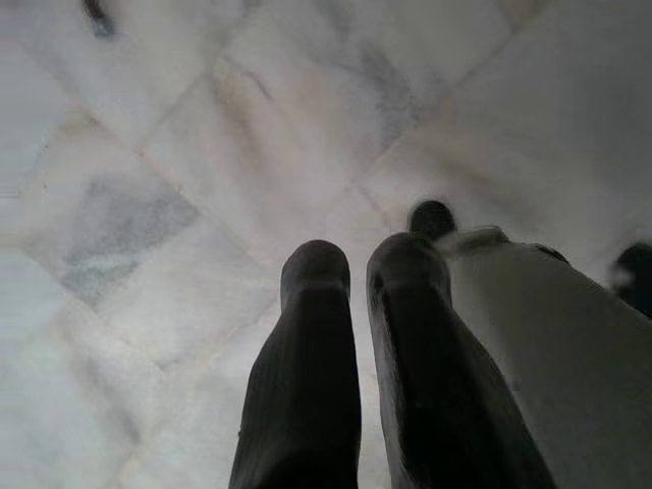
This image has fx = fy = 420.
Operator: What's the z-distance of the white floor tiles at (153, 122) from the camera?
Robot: About 616 mm.
